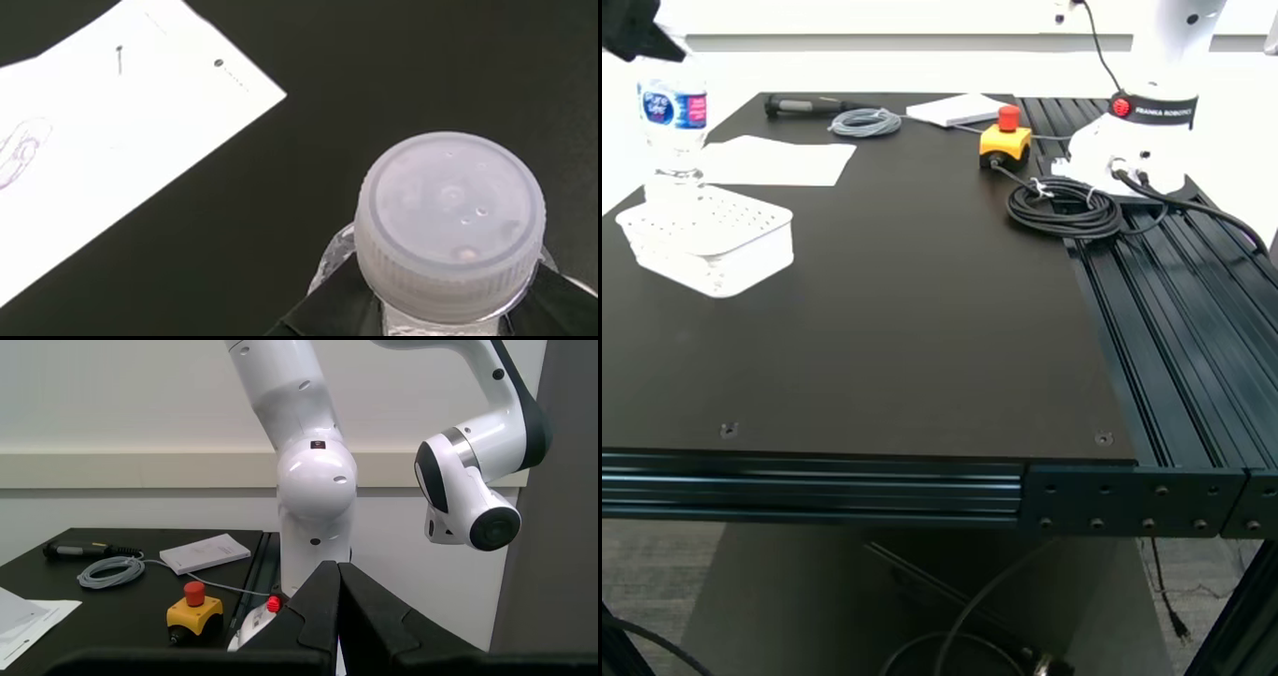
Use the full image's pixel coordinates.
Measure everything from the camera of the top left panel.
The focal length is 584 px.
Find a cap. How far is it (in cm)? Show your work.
Pixel: (451, 205)
Edges: (431, 323), (465, 134)
Span in pixels = √((465 - 431)² + (323 - 134)²) = 192 px
True span ≈ 3.0 cm
Depth = focal length · true span / span in pixels = 584 · 3.0 / 192 = 9.1 cm
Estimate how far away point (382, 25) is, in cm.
47.4
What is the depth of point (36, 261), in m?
0.397
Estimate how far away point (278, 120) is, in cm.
43.6
